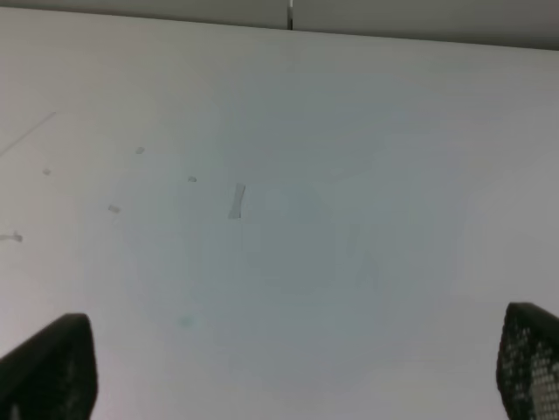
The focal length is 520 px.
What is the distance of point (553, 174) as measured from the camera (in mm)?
514

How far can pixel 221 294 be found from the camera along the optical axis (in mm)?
423

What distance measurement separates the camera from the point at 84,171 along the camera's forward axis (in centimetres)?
50.7

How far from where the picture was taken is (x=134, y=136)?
0.54 m

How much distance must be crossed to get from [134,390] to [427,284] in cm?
24.0

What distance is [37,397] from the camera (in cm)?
9.3

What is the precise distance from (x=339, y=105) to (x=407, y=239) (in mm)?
189

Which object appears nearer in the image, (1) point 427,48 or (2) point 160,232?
(2) point 160,232

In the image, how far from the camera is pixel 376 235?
46.3 centimetres

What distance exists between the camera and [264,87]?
0.60 m

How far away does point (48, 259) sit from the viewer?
442mm

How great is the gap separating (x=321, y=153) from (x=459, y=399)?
26.0 centimetres

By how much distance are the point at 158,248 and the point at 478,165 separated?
0.32 metres

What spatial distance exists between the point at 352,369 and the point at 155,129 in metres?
0.31

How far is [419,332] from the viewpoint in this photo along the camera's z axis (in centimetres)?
40.3

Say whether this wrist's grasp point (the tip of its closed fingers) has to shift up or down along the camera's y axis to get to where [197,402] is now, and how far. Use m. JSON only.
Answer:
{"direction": "down", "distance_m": 0.101}

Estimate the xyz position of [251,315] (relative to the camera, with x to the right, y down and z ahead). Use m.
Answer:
(-0.020, 0.080, 0.412)

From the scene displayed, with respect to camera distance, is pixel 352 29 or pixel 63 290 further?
pixel 352 29

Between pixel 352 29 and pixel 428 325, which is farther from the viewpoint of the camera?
pixel 352 29

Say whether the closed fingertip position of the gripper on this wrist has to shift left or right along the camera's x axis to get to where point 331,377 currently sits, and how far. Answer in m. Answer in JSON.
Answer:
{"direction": "right", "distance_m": 0.034}

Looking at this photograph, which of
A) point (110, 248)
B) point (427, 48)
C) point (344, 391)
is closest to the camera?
point (344, 391)

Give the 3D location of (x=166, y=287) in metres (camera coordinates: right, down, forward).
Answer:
(-0.090, 0.060, 0.426)

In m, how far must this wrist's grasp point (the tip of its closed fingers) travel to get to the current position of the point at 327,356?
0.28

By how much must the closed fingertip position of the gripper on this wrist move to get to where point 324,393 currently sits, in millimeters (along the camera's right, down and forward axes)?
(29, 96, 253)

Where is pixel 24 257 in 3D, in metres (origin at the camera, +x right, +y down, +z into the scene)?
(-0.210, 0.037, 0.443)

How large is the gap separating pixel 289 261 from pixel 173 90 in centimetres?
26.1

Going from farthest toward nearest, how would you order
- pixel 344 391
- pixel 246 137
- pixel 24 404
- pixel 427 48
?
1. pixel 427 48
2. pixel 246 137
3. pixel 344 391
4. pixel 24 404
